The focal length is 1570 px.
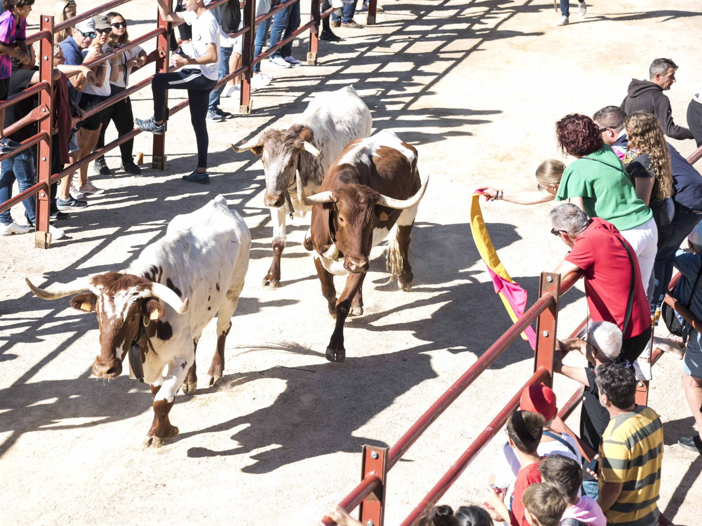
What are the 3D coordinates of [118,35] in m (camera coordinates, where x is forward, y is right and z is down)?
(16.70, -2.47, -2.41)

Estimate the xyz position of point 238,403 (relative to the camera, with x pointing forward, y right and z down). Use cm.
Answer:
(1140, -82, 102)

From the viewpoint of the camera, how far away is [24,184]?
15212 millimetres

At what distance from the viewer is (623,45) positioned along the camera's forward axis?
27.8 m

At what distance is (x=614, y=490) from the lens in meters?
7.32

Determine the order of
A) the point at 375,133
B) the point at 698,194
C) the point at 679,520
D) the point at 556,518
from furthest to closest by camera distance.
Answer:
the point at 375,133 → the point at 698,194 → the point at 679,520 → the point at 556,518

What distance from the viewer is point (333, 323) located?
13.6 m

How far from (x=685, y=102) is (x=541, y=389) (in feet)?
55.1

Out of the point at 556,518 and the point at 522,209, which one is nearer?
the point at 556,518

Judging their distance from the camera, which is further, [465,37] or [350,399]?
[465,37]

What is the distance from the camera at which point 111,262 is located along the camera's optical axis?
14816 mm

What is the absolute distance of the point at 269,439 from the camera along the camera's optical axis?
420 inches

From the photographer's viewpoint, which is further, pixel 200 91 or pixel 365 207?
pixel 200 91

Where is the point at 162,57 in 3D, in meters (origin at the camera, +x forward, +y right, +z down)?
(18.87, -2.26, -2.47)

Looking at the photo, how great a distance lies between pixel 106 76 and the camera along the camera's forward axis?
16745mm

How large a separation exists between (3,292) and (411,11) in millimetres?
19974

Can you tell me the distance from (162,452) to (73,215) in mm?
6700

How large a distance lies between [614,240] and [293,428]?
10.9 ft

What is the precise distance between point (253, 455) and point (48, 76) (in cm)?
572

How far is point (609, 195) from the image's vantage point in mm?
9667

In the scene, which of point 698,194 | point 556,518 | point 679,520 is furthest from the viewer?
point 698,194

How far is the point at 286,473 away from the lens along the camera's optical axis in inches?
395

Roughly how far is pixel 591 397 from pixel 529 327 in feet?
9.82
